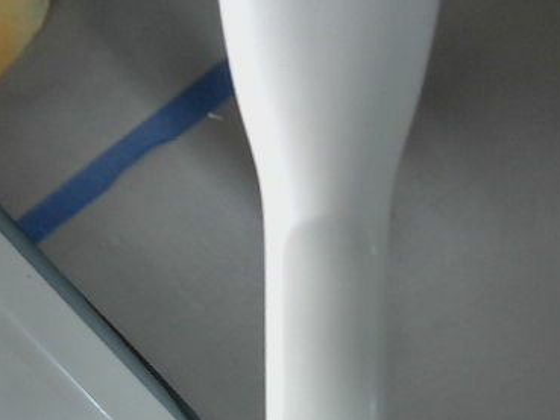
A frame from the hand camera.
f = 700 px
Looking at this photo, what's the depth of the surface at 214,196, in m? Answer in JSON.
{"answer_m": 0.22}
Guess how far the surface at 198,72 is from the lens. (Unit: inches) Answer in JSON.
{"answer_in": 8}
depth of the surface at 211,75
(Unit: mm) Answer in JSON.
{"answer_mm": 206}
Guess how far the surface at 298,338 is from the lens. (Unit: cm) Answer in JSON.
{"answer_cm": 14}
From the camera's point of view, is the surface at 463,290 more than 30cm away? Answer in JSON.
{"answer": false}
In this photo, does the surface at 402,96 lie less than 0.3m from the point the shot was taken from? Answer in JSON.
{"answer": true}
